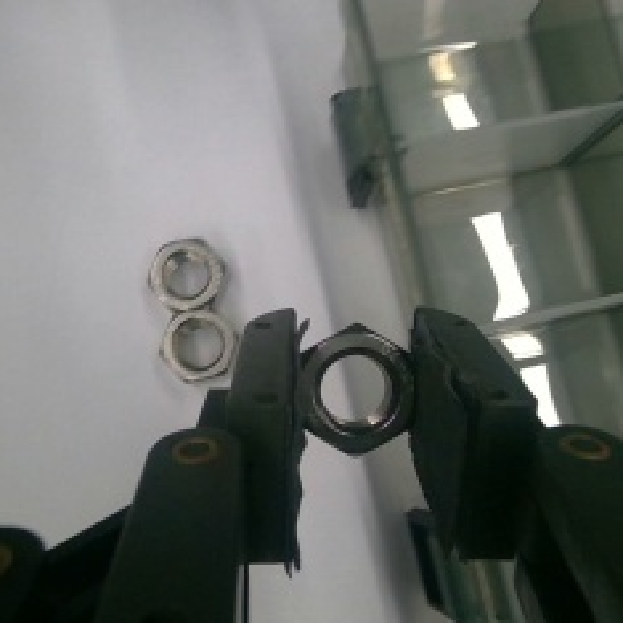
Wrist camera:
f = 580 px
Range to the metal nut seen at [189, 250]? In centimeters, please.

The metal nut seen at [189, 250] sits about 17.2 cm away.

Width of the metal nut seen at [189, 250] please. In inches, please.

It's about 0.8 in across.

